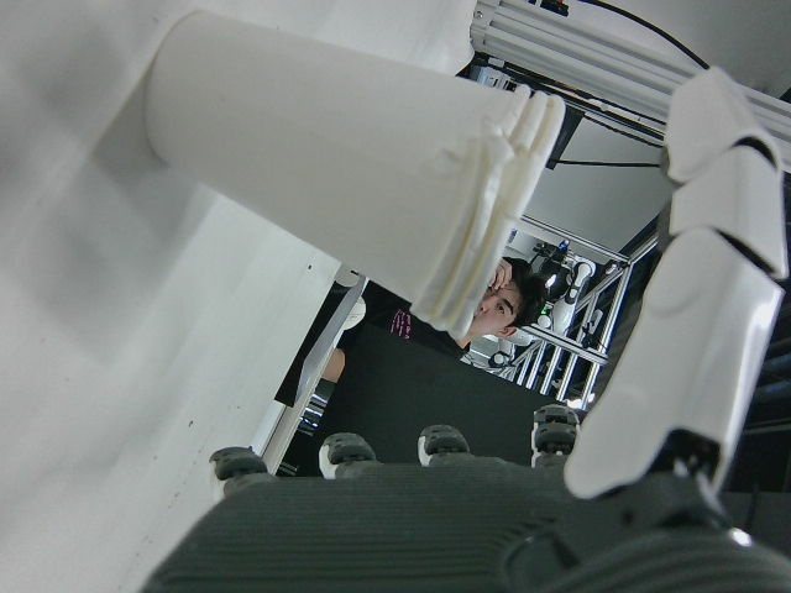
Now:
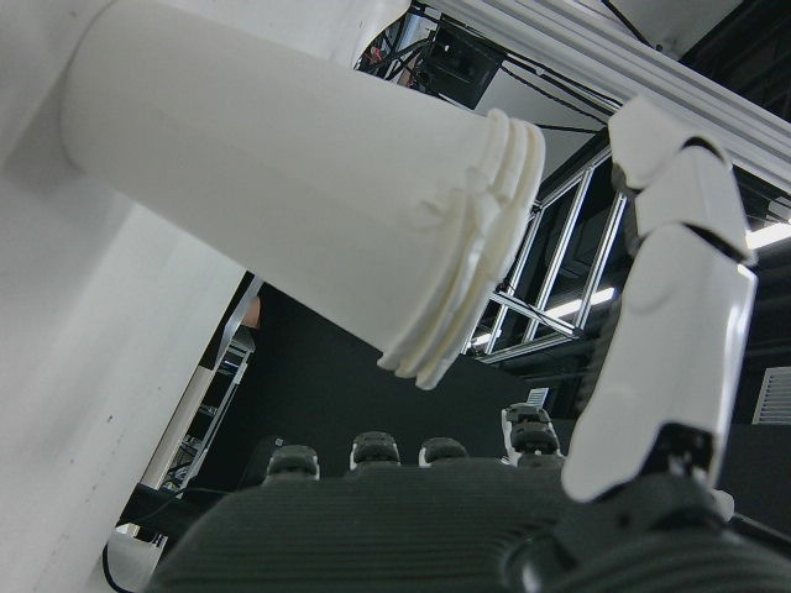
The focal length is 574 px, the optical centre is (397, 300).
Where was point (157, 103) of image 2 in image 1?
[220, 89]
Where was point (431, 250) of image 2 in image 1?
[452, 192]
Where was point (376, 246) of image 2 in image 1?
[403, 194]
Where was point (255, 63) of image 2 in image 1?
[300, 53]
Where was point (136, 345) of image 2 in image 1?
[215, 351]
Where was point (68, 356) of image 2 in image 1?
[152, 342]
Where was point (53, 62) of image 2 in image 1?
[139, 61]
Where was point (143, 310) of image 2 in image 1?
[221, 317]
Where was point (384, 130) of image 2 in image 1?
[410, 96]
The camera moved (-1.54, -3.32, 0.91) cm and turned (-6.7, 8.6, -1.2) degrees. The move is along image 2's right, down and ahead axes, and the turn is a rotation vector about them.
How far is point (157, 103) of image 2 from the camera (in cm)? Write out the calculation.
In image 1: (220, 89)
Lens distortion: small
Corrected for the turn = (220, 89) rotated by (6.7, -8.6, 1.2) degrees = (113, -13)
Shift in y = -13 - 103 = -116 px
Pixels from centre = -13 - 300 = -313 px
Depth = (focal length · move down - pixels from centre · move ahead) / shift = (574 · (-3.32) - (-313) · 0.91) / (-116) = (-1905.68 - (-284.83)) / (-116) = -1620.85 / (-116) = 14.0 cm
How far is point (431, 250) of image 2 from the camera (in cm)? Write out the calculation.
In image 1: (452, 192)
Lens distortion: small
Corrected for the turn = (452, 192) rotated by (6.7, -8.6, 1.2) degrees = (369, 121)
Shift in y = 121 - 250 = -129 px
Pixels from centre = 121 - 300 = -179 px
Depth = (focal length · move down - pixels from centre · move ahead) / shift = (574 · (-3.32) - (-179) · 0.91) / (-129) = (-1905.68 - (-162.89)) / (-129) = -1742.79 / (-129) = 13.5 cm
